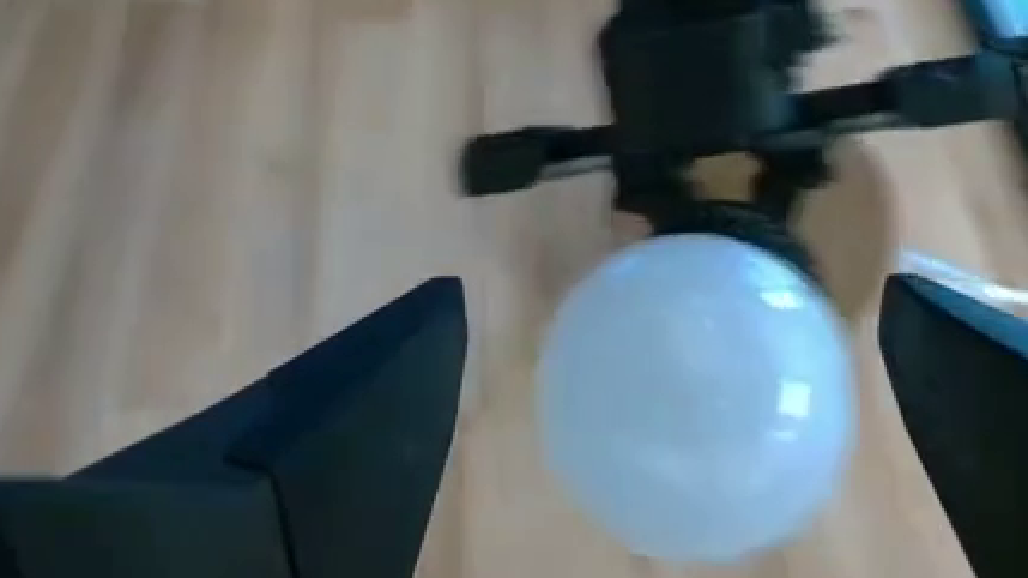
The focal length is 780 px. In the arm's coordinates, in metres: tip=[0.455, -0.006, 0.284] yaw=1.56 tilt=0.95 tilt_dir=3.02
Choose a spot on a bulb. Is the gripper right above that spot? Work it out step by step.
Bulb: at (696, 372)
Where the gripper would land: (536, 573)
Offset right in the picture ≈ 0.013 m
Offset up in the picture ≈ 0.006 m
Picture right, in the arm's axes = (cos(yaw), sin(yaw)) = (cos(1.56), sin(1.56)) = (0.011, 1.000)
Picture up, in the arm's axes = (-sin(yaw), cos(yaw)) = (-1.000, 0.011)
Move = offset right × picture right + offset up × picture up = 0.013 × (0.011, 1.000) + 0.006 × (-1.000, 0.011) = (-0.006, 0.013) m
Target = tip + move = (0.455, -0.006) + (-0.006, 0.013) = (0.449, 0.007) m
Distance to move = √((-0.006)² + 0.013²) = 0.014 m
Lined up (within 0.02 m)? 0.014 < 0.02, so yes
